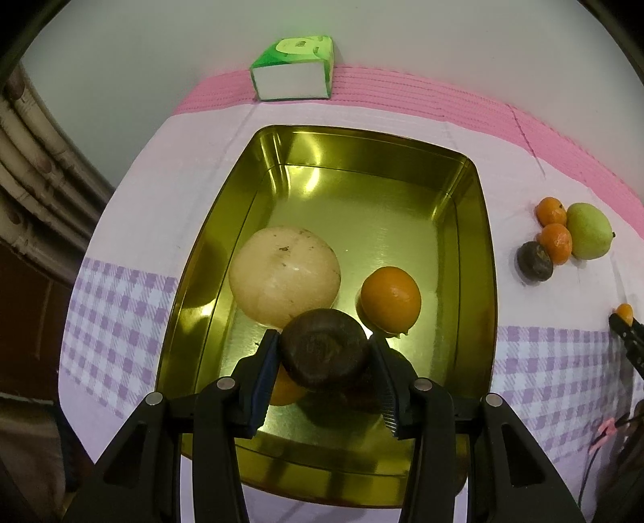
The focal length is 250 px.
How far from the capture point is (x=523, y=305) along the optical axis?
15.5cm

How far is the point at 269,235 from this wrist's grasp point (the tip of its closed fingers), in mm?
62

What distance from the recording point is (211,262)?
0.150m

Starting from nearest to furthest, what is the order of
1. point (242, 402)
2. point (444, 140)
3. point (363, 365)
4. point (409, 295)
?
1. point (242, 402)
2. point (363, 365)
3. point (409, 295)
4. point (444, 140)

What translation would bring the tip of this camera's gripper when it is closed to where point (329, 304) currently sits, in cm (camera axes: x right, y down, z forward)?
(0.4, -1.7, 0.6)

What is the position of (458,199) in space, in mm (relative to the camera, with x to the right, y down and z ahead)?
(115, -61, 181)

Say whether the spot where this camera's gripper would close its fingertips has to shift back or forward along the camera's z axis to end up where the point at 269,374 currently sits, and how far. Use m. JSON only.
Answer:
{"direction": "back", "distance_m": 0.039}

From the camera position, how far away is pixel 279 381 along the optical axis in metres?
0.118

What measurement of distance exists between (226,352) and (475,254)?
18.1 cm

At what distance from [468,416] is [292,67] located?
338 millimetres

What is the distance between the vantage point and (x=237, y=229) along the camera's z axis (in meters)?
0.177

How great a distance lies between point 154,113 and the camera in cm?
39.8

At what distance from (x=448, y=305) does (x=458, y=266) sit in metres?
0.034

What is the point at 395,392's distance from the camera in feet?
0.244

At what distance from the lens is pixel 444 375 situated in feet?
0.470

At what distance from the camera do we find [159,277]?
6.95 inches

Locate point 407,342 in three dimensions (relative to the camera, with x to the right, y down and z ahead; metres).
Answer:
(0.056, 0.047, 0.153)

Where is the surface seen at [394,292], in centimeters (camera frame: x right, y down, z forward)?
(3.9, 1.1, 13.2)

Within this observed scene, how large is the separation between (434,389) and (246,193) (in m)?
0.176

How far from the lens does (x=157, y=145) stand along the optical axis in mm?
250

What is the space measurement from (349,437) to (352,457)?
0.015 meters

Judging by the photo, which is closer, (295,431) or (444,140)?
(295,431)

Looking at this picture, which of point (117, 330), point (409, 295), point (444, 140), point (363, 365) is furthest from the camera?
point (444, 140)

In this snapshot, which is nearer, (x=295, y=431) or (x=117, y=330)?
(x=295, y=431)

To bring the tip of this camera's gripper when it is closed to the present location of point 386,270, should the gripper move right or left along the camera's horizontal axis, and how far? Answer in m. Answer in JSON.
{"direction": "right", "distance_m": 0.037}

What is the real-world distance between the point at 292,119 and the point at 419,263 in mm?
210

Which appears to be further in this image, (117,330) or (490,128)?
(490,128)
